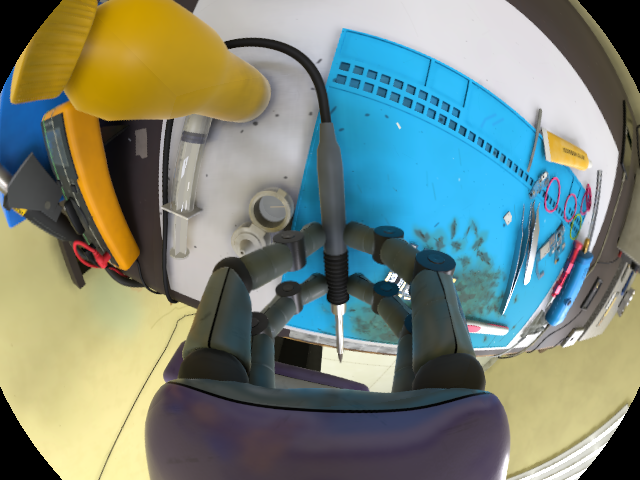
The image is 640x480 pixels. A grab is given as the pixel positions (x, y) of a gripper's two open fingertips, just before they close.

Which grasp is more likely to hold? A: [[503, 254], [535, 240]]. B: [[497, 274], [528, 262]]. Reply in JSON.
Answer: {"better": "B", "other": "blocked"}

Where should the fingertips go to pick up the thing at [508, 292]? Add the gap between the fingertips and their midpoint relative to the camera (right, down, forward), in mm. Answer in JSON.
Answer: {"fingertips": [[503, 271], [523, 264]], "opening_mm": 32, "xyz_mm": [203, 29, 155]}

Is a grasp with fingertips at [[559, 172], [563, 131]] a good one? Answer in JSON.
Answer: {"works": true}

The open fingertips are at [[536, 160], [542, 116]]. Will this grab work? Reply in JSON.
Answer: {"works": false, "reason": "slips"}

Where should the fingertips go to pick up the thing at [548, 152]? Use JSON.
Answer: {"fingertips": [[563, 179], [564, 126]]}

